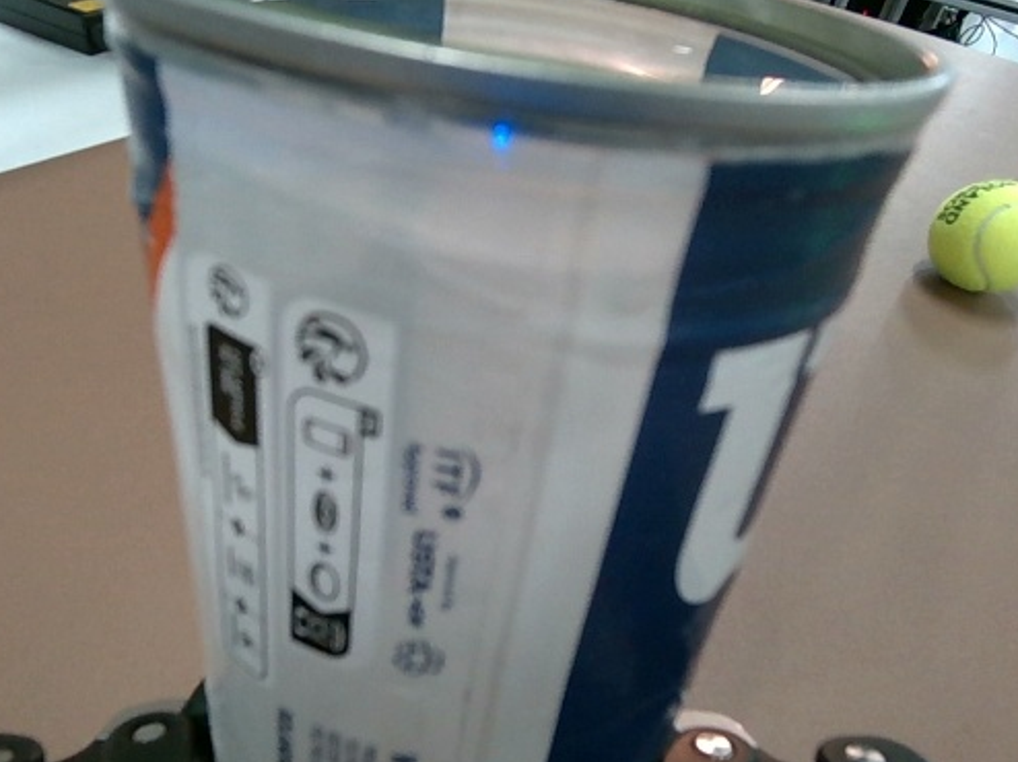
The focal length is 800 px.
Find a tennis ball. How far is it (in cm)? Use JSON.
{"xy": [996, 229], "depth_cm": 47.2}
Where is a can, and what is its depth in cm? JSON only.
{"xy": [512, 215], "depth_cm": 6.2}
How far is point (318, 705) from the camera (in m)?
0.088
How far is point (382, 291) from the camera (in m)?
0.065
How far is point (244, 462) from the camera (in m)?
0.078
